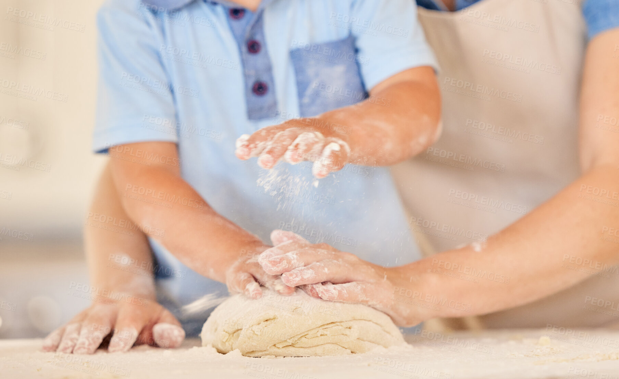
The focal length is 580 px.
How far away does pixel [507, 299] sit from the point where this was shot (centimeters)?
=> Approximately 75.1 centimeters.
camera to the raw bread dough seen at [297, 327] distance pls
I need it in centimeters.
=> Approximately 58.4 centimeters.
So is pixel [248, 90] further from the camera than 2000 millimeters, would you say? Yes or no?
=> No.
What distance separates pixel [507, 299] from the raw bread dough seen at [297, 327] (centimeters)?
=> Approximately 31.5 centimeters.
